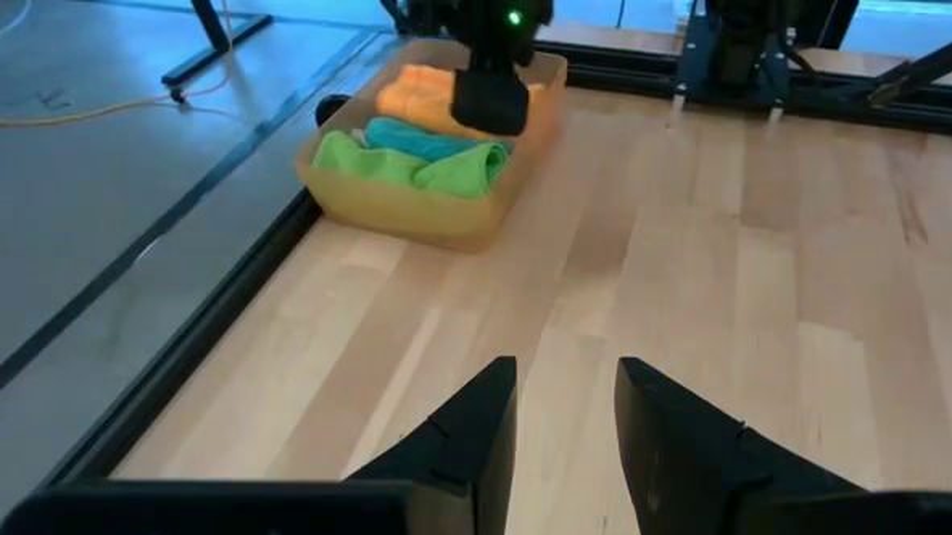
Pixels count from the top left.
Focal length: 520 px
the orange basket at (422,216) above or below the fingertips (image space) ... above
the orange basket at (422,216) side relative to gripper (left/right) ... left
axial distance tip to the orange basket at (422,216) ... 13 inches
